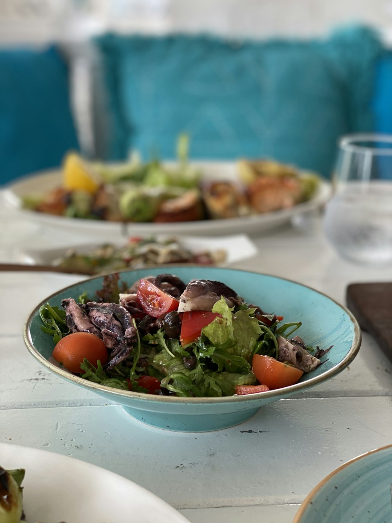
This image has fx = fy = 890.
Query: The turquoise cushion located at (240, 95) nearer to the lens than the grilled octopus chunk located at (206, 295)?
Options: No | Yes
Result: No
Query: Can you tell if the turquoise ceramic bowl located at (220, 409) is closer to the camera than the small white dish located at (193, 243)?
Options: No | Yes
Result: Yes
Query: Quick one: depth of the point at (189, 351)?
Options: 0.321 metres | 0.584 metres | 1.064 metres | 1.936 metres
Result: 0.584 metres
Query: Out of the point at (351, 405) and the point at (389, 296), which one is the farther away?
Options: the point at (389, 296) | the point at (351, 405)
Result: the point at (389, 296)
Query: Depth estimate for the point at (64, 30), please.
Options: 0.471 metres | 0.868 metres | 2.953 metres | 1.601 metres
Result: 1.601 metres
